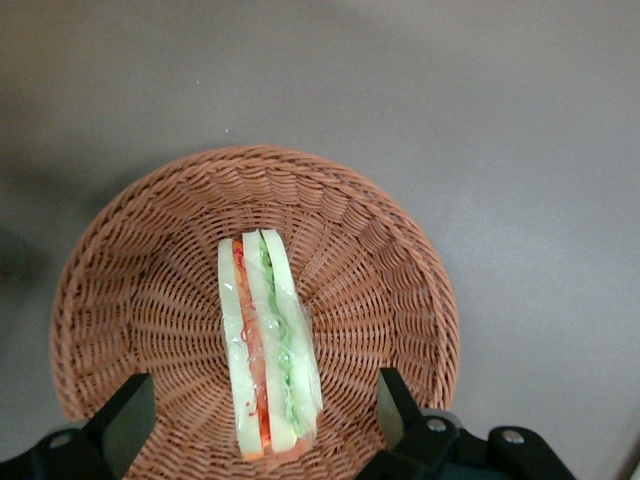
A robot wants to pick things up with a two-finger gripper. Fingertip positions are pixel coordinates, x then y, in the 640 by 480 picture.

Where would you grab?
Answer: [[224, 377], [319, 352]]

